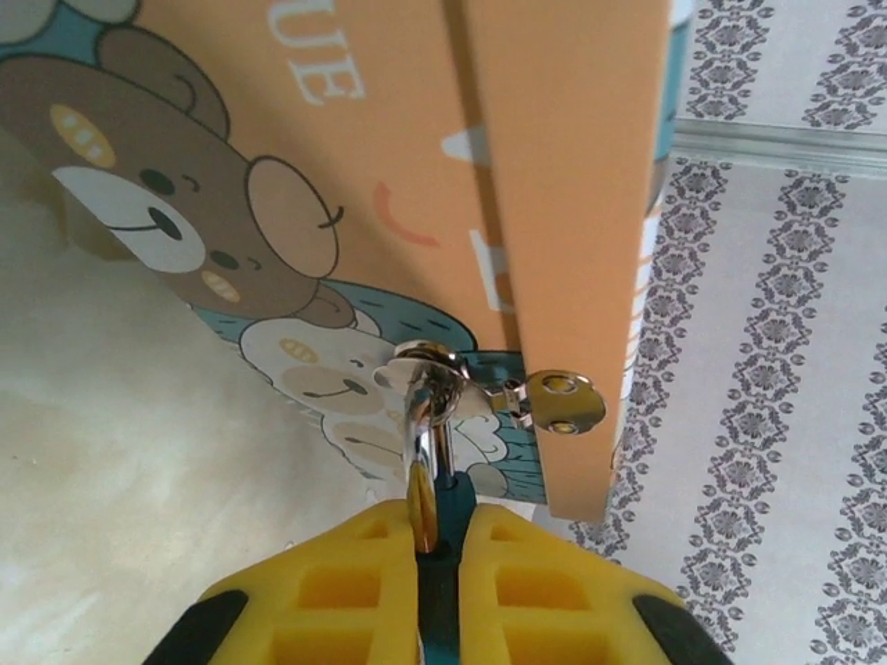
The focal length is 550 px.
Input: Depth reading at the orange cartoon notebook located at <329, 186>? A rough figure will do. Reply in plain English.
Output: 6 centimetres, roughly.
